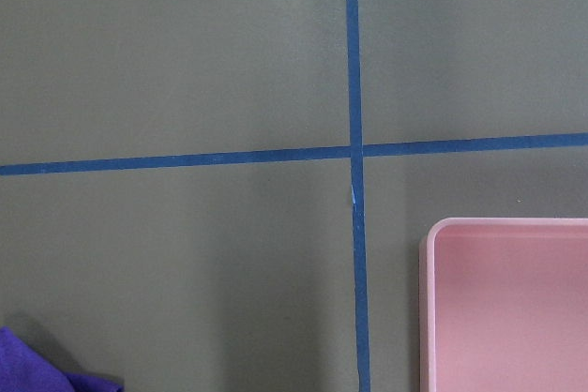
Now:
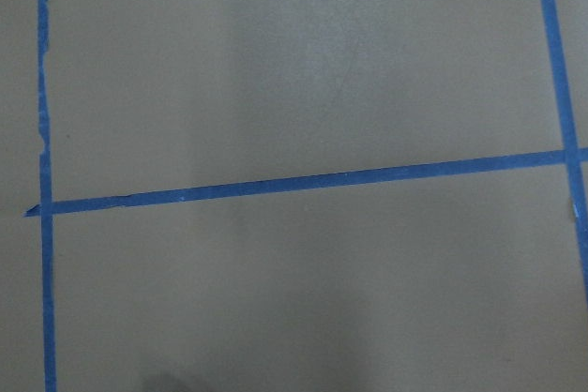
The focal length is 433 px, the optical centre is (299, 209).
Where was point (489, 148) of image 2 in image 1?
[289, 141]
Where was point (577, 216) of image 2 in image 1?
[354, 202]
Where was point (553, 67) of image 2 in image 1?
[348, 74]
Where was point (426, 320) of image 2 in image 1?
[226, 281]
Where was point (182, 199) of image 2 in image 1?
[43, 170]
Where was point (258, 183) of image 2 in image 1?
[103, 160]
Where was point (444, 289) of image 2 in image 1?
[243, 256]
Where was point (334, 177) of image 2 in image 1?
[163, 159]
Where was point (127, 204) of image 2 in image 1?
[0, 173]
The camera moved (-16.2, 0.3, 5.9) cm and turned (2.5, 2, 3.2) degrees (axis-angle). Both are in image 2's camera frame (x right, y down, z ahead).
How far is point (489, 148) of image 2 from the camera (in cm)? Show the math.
Same point in image 1: (289, 141)
Lens distortion: small
Corrected for the turn = (289, 141) rotated by (-2.5, -2, -3.2) degrees = (271, 161)
Parallax in x = 271 − 489 = -218 px
Pixels from centre = 271 − 299 = -28 px
Depth = (focal length × move right − pixels from centre × move ahead) ÷ parallax = (433 × (-16.2) − (-28) × 5.9) ÷ (-218) = (-7014.6 − (-165.2)) ÷ (-218) = -6849.4 ÷ (-218) = 31.4 cm
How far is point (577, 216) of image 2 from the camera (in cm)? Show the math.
Same point in image 1: (354, 202)
Lens distortion: small
Corrected for the turn = (354, 202) rotated by (-2.5, -2, -3.2) degrees = (339, 218)
Parallax in x = 339 − 577 = -238 px
Pixels from centre = 339 − 299 = 40 px
Depth = (focal length × move right − pixels from centre × move ahead) ÷ parallax = (433 × (-16.2) − 40 × 5.9) ÷ (-238) = (-7014.6 − 236) ÷ (-238) = -7250.6 ÷ (-238) = 30.5 cm
